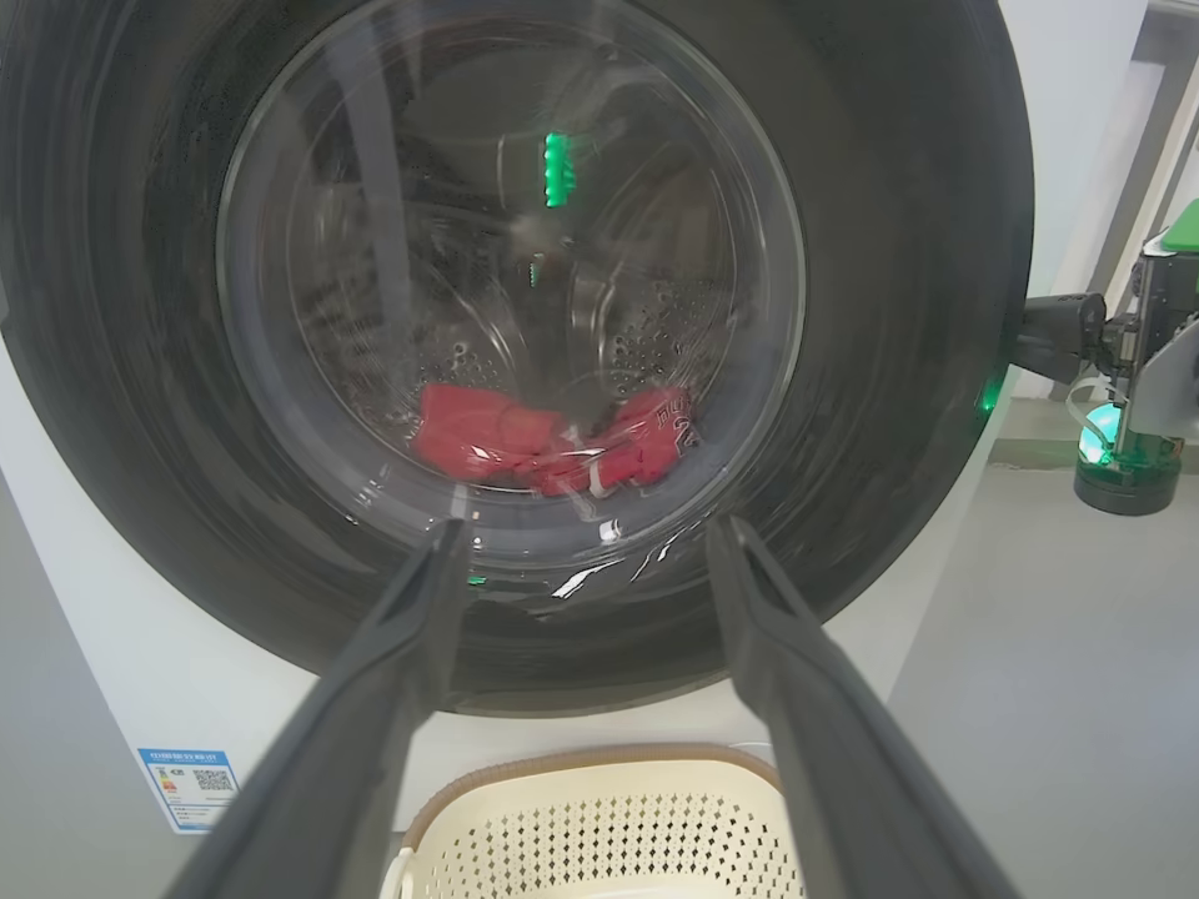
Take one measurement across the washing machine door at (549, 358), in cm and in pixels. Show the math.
Actual size ~ 47.6 cm
Opposite edges: (11, 358), (999, 358)
Size in pixels = 999 - 11 = 988 px
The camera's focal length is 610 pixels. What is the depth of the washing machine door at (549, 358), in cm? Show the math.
Distance = focal length * actual size / size in pixels = 610 * 47.6 / 988 = 29.4 cm
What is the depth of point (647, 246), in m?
0.358
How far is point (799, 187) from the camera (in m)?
0.279
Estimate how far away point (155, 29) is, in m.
0.229
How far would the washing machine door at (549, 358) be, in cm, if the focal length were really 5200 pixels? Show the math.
Distance = focal length * actual size / size in pixels = 5200 * 47.6 / 988 = 250.5 cm
